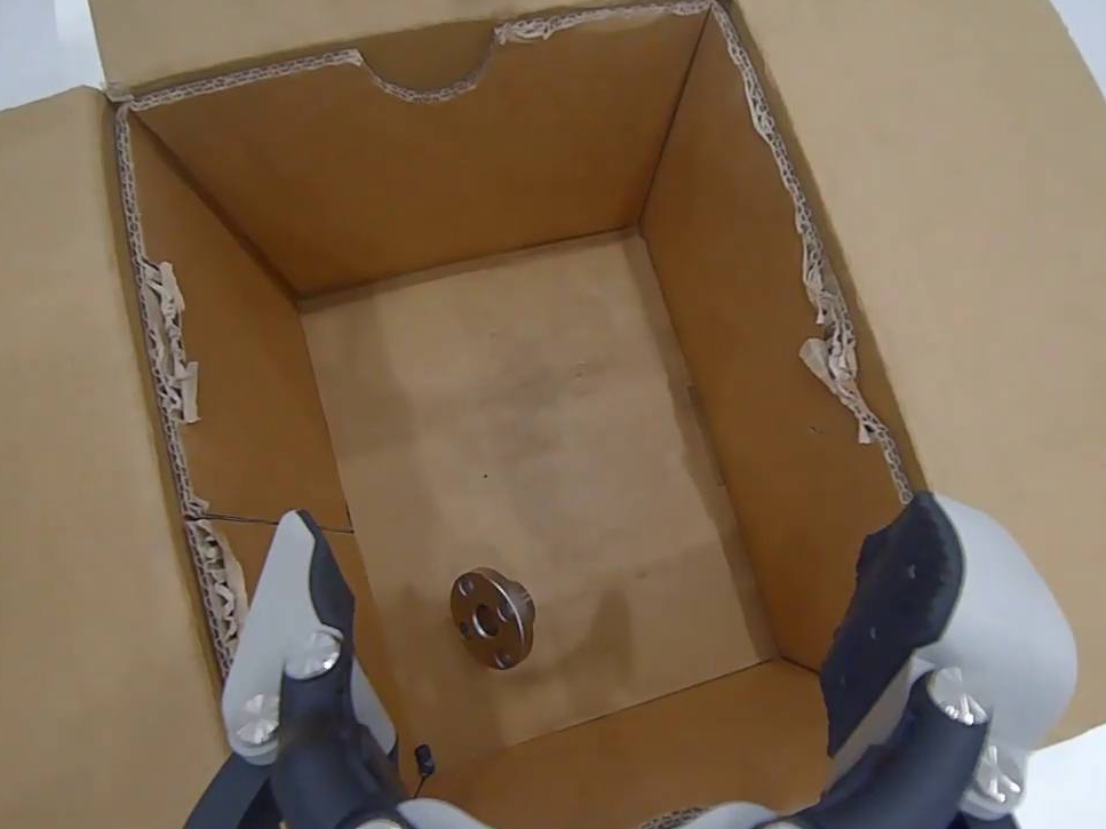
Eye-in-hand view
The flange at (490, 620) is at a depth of 29.7 cm.
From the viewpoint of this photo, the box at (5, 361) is 15.5 cm away.
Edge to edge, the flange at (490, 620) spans 4.4 cm.
